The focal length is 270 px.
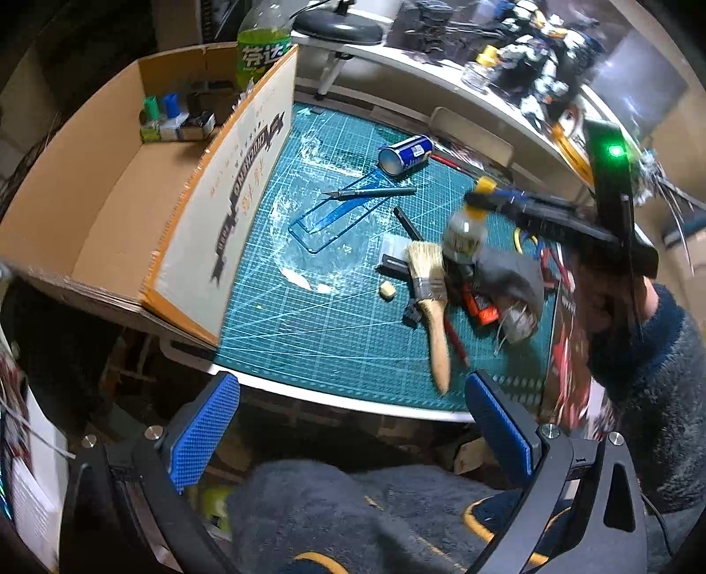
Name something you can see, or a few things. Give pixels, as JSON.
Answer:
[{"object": "box", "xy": [110, 212]}]

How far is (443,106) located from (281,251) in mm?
420

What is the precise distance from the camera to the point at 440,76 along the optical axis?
0.30 meters

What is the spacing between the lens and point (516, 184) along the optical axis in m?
0.48

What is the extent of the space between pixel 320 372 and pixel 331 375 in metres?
0.01

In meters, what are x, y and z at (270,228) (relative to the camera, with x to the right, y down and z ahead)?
(-0.098, -0.082, 0.312)

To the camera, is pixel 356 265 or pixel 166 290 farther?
pixel 356 265

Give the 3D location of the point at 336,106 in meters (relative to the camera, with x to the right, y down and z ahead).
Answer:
(-0.029, -0.354, 0.419)

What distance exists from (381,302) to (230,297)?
171 mm

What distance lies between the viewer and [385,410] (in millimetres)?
282

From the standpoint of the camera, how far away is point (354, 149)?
0.39 m

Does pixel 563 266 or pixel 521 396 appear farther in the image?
pixel 563 266

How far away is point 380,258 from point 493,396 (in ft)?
0.82

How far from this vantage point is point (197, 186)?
0.14 meters

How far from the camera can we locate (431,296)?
309mm

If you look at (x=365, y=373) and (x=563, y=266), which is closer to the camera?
(x=365, y=373)

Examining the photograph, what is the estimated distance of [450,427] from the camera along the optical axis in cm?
101.4

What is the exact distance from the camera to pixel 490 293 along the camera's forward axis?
0.32 m
